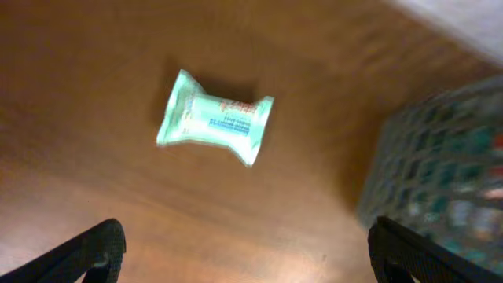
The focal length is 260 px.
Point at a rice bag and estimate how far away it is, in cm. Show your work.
Position in the image: (207, 119)
Endpoints: (167, 106), (261, 135)
Size in the image = sqrt((261 - 167)^2 + (135 - 106)^2) = 98 px
Real size ≈ 12.3 cm
Distance from the camera = focal length * real size / size in the image = 260 * 12.3 / 98 = 32.6 cm
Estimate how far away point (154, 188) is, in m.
0.327
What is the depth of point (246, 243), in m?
0.356
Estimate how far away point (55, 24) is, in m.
0.297
